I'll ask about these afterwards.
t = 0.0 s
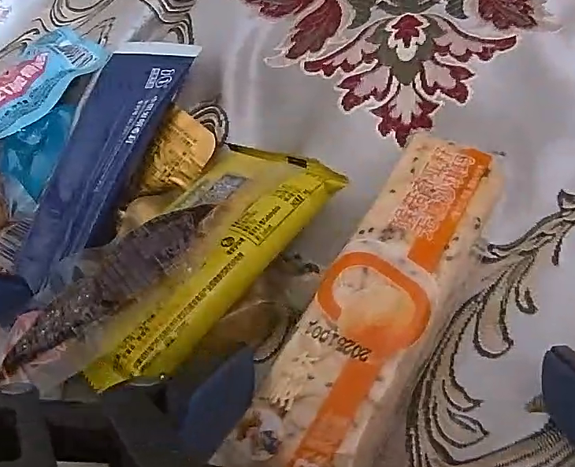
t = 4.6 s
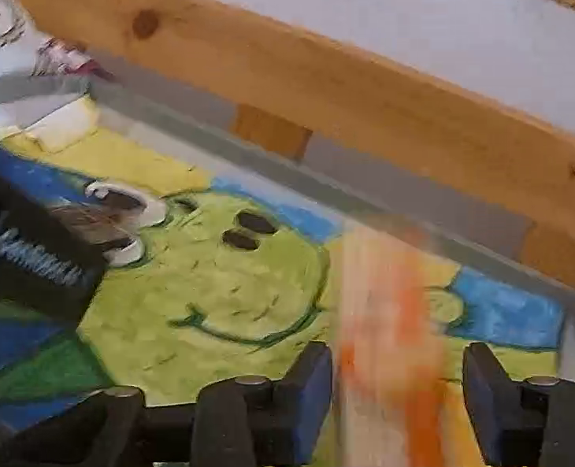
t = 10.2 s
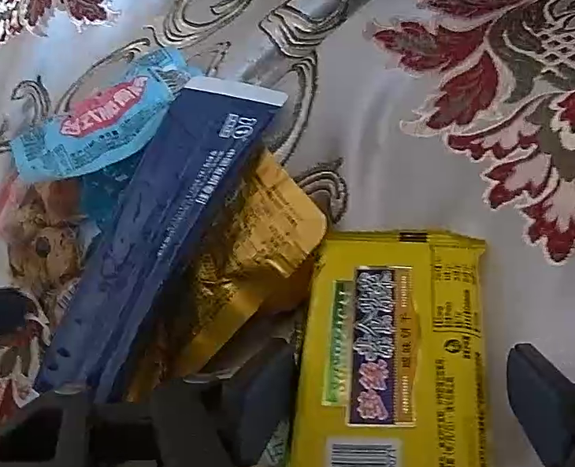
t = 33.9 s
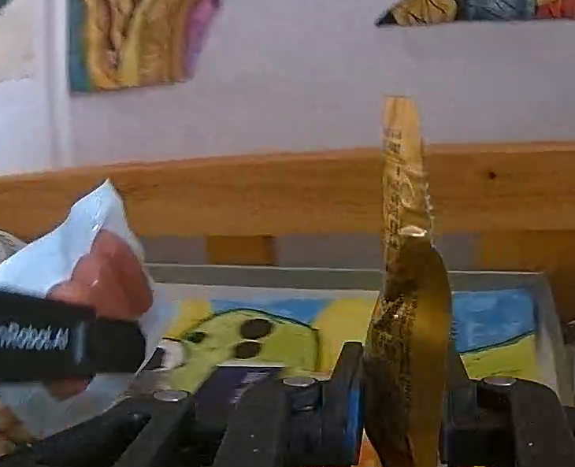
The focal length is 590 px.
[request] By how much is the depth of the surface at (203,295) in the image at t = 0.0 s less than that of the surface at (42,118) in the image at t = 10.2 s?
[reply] 13.6 centimeters
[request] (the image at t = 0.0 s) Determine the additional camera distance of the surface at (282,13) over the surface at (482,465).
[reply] Roughly 12.0 centimeters
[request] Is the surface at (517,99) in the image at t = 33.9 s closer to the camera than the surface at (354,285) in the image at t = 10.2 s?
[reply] No
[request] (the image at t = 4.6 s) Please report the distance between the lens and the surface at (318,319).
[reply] Roughly 26.5 centimeters
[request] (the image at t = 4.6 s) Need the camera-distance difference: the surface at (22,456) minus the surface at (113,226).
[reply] Roughly -21.1 centimeters
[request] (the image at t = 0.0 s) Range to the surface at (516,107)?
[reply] Roughly 20.3 centimeters
